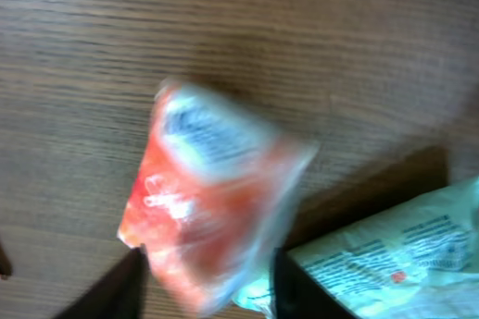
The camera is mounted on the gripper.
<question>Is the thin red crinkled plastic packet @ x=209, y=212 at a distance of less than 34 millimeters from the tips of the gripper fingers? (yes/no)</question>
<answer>yes</answer>
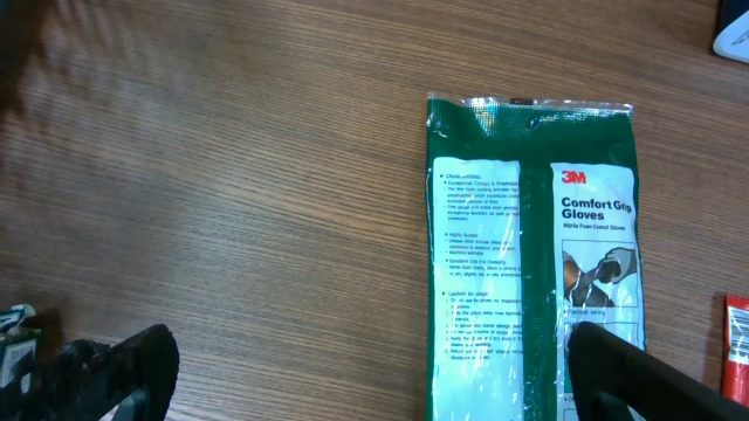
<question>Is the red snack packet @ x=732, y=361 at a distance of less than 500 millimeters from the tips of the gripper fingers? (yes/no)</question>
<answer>yes</answer>
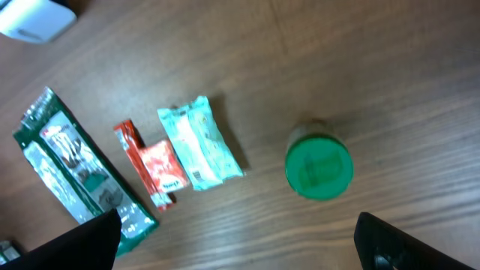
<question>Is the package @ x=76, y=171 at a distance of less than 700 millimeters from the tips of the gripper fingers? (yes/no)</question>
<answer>yes</answer>
